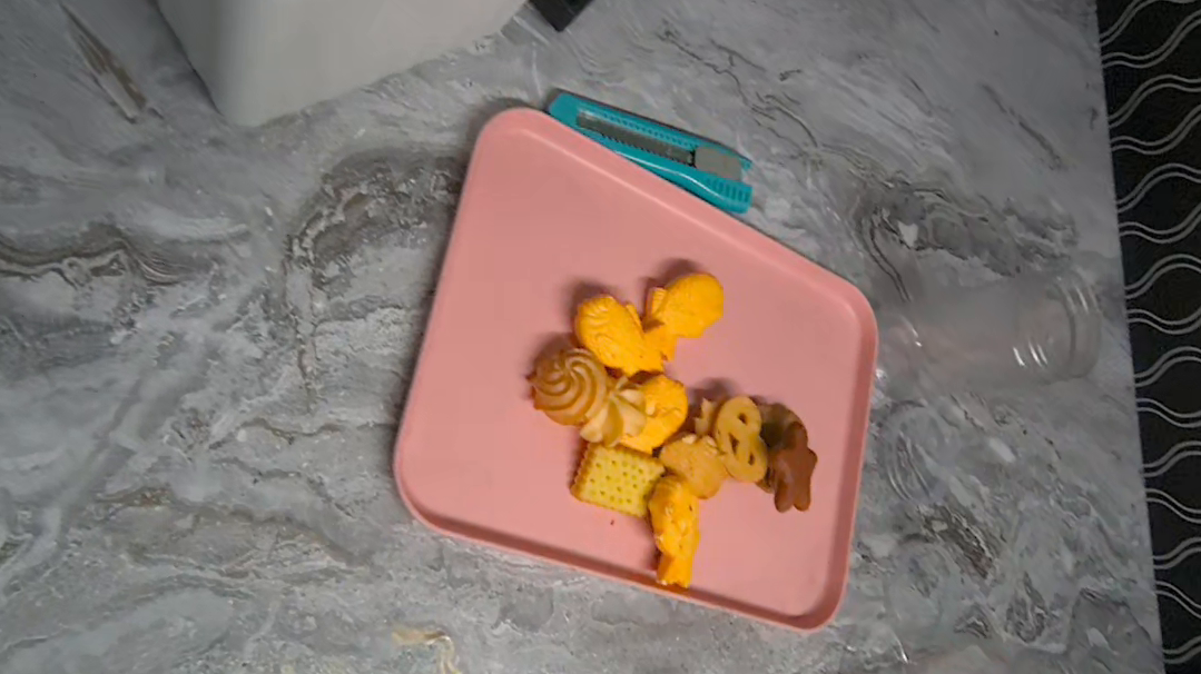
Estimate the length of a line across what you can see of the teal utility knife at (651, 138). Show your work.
True span ~ 13.2 cm
Opposite edges: (566, 93), (751, 192)
Span in pixels = sqrt((751 - 566)**2 + (192 - 93)**2) = 210 px
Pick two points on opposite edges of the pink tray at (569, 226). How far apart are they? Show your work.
True span ~ 22.0 cm
Opposite edges: (602, 575), (704, 204)
Span in pixels = sqrt((704 - 602)**2 + (575 - 204)**2) = 385 px
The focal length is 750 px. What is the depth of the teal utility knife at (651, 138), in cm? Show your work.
Distance from the camera = focal length * true span / span in pixels = 750 * 13.2 / 210 = 47.1 cm
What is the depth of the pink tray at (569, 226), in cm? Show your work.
Distance from the camera = focal length * true span / span in pixels = 750 * 22.0 / 385 = 42.9 cm
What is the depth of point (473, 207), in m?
0.397
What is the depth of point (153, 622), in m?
0.316
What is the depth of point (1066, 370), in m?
0.625
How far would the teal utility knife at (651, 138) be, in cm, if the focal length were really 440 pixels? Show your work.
Distance from the camera = focal length * true span / span in pixels = 440 * 13.2 / 210 = 27.7 cm
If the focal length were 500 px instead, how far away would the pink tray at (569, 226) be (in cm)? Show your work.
Distance from the camera = focal length * true span / span in pixels = 500 * 22.0 / 385 = 28.6 cm
